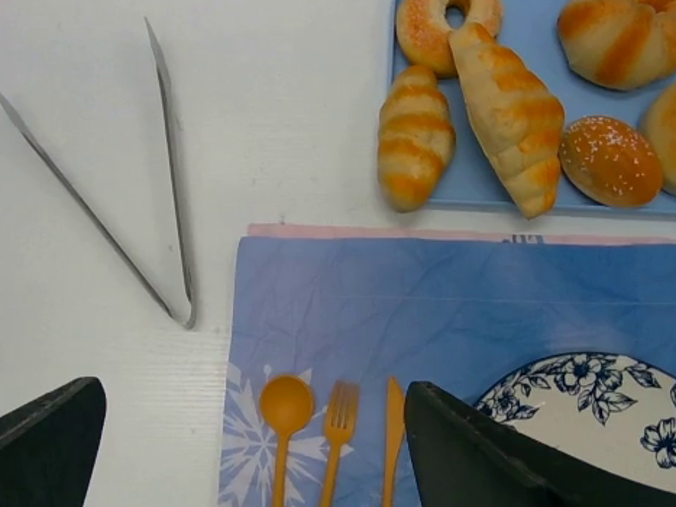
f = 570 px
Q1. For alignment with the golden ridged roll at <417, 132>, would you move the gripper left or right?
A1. right

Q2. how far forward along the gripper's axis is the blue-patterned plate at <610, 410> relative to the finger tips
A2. around 5.2 inches

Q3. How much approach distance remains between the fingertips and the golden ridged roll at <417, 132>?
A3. around 12.0 inches

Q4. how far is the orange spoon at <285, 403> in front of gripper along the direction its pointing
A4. around 5.8 inches

